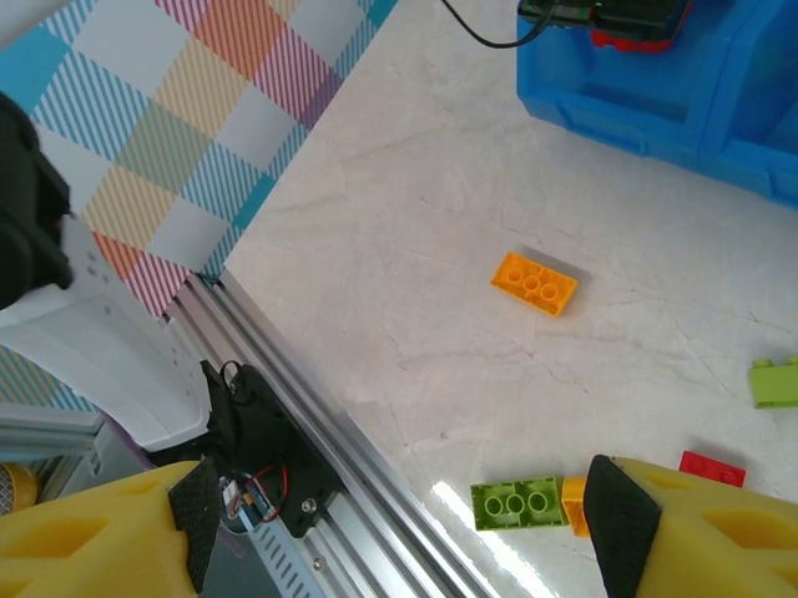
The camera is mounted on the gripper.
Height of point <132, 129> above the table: 6.4 inches
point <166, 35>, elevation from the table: 7.1 inches
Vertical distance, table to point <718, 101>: 3.4 inches
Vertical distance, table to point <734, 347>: 0.0 inches
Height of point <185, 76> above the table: 5.6 inches
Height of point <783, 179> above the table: 2.0 inches
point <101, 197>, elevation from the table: 6.0 inches
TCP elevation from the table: 11.4 inches
